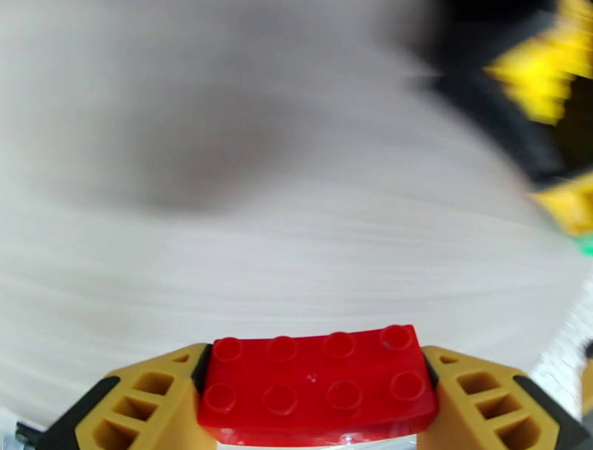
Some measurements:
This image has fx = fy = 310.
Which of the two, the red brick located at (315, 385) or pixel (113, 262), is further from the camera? Pixel (113, 262).
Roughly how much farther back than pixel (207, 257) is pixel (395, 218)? 2.6 centimetres.
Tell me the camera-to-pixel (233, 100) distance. 11.0 centimetres.
